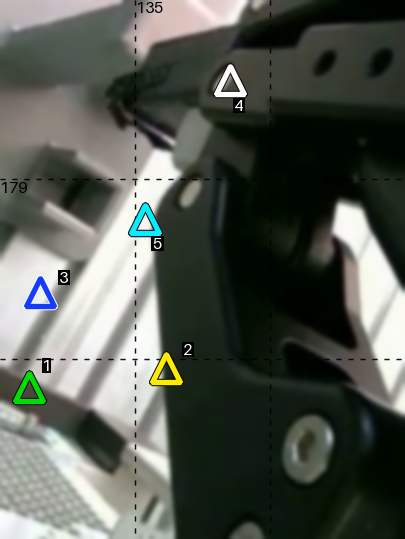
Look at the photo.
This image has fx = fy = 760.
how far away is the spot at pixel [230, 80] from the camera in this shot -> 120 millimeters.
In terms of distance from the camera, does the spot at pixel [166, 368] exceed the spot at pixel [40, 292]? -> No.
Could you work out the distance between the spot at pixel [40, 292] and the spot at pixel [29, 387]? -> 44 millimeters.
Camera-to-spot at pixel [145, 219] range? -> 390 millimeters.
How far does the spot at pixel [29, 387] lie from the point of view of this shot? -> 356 millimeters.
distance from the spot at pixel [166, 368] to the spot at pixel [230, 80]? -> 47 millimeters.
